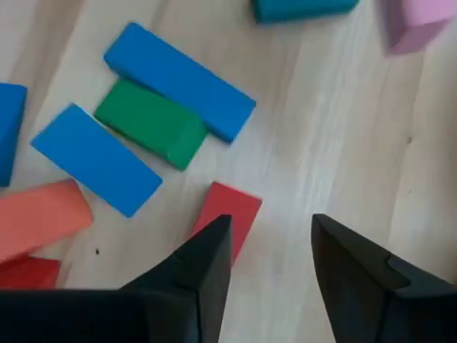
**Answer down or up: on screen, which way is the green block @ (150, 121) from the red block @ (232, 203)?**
up

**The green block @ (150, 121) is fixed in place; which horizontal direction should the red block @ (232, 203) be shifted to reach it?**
left

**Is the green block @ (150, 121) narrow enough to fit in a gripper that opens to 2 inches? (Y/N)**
Y

